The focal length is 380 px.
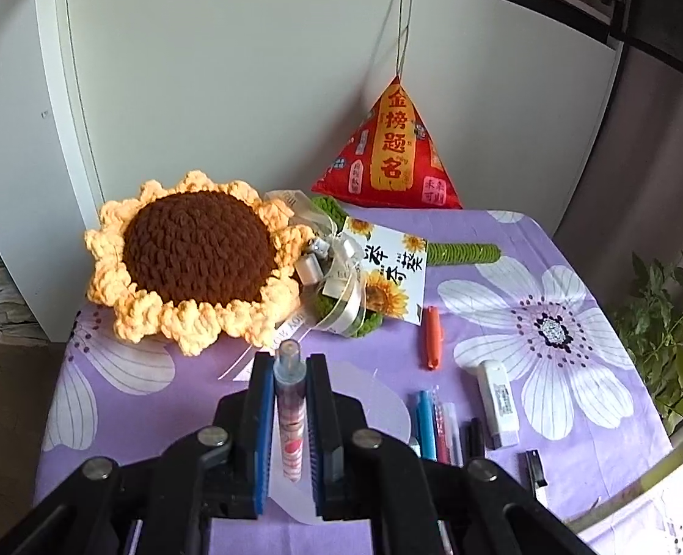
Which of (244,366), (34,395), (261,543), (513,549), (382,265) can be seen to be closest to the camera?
(513,549)

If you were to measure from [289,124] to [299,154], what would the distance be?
5.9 centimetres

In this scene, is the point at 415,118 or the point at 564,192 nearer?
the point at 415,118

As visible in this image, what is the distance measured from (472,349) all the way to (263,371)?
0.272m

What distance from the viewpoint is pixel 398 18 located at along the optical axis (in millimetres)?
476

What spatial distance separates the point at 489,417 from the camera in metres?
0.275

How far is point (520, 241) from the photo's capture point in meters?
0.472

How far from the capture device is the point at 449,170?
70.3 cm

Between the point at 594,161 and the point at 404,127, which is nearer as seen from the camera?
the point at 404,127

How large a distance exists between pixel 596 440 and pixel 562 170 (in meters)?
0.699

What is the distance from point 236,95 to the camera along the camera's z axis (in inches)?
20.19

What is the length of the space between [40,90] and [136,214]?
1.042ft

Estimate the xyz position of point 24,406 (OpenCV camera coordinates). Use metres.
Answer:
(-0.773, 0.334, 0.640)

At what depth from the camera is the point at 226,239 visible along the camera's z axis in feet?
0.936

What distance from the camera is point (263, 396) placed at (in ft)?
0.302

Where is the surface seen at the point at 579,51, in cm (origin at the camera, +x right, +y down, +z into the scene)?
(50.6, -44.9, 54.6)

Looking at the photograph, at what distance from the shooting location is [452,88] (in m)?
0.578

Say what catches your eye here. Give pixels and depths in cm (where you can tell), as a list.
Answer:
- white eraser [498, 403]: 27.4 cm
- pink patterned pen [291, 422]
- red pyramid pouch [394, 153]: 50.4 cm
- orange pen [432, 337]: 32.6 cm
- crocheted sunflower [195, 263]: 27.0 cm
- translucent plastic cup [354, 391]
